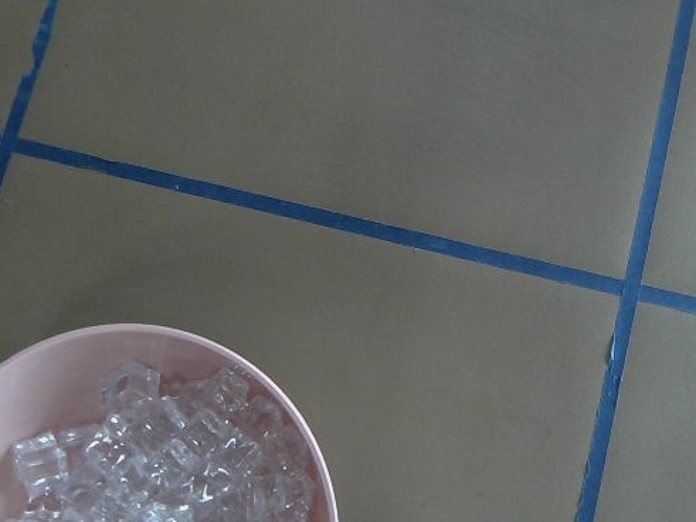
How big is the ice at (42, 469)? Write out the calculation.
True size ≈ 2.8 cm
Endpoints: (28, 440), (51, 487)
Size in pixels = sqrt((51 - 28)^2 + (487 - 440)^2) = 52 px
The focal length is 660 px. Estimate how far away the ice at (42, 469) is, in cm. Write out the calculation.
Depth = focal length * true size / size in pixels = 660 * 2.8 / 52 = 35.5 cm
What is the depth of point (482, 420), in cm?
39.1
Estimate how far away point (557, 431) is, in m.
0.390
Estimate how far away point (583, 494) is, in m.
0.386
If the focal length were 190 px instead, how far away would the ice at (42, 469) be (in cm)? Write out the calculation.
Depth = focal length * true size / size in pixels = 190 * 2.8 / 52 = 10.2 cm
